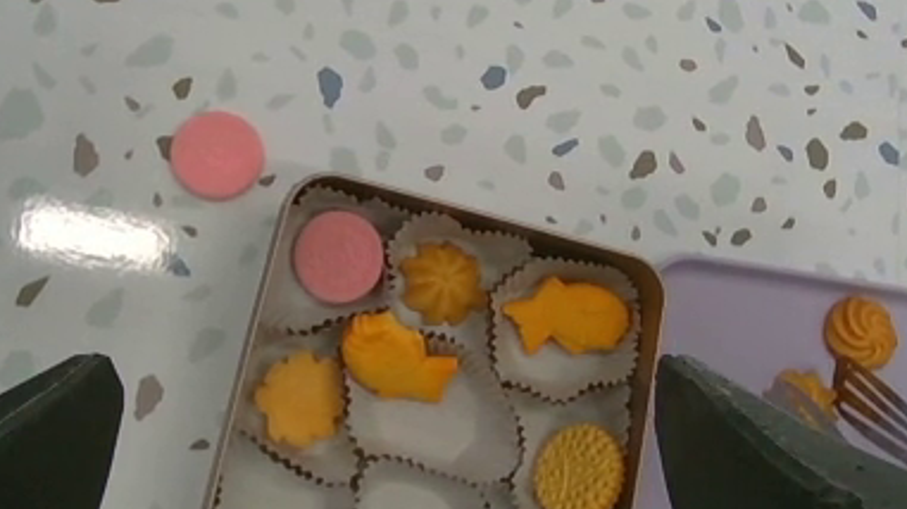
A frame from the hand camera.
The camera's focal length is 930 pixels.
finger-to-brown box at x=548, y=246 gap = 308 mm
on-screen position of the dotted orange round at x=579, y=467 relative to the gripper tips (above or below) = below
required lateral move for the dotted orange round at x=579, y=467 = right
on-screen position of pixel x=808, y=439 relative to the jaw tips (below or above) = below
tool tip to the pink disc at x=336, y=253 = 294 mm
